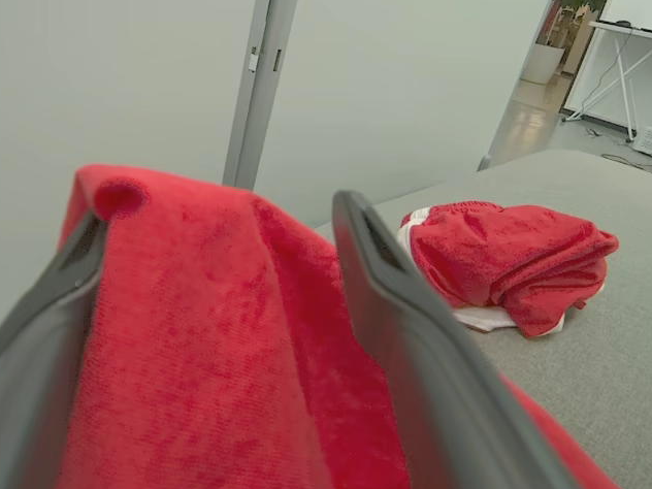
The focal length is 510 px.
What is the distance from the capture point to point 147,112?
61.1 cm

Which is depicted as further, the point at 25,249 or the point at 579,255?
the point at 25,249

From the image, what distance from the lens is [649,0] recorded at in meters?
3.610

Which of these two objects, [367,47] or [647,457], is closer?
[647,457]

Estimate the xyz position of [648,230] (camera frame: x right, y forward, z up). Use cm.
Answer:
(44.7, 80.8, 2.4)

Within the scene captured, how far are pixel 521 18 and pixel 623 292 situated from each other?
928 mm

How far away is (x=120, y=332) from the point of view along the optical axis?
0.078 metres

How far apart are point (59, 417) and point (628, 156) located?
155.92 inches

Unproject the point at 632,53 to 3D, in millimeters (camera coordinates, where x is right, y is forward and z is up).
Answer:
(2067, 3718, 1311)

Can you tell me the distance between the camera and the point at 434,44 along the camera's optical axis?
1.056 metres

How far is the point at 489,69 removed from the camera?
1301 millimetres

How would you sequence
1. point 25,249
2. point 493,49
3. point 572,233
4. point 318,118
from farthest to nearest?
1. point 493,49
2. point 318,118
3. point 25,249
4. point 572,233

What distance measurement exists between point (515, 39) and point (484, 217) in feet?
3.387

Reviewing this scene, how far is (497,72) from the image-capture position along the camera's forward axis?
4.404ft

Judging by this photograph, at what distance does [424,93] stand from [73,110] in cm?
79.5

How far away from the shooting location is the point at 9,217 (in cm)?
53.3

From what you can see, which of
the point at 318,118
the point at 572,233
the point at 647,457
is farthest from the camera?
the point at 318,118

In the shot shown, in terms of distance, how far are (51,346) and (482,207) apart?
0.472 metres

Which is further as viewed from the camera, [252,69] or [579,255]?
[252,69]

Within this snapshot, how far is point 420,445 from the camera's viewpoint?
0.251 feet

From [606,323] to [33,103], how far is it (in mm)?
613

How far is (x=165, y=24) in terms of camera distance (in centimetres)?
56.9

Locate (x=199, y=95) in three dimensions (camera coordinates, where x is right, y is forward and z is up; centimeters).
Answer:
(-17.1, 66.7, 20.7)
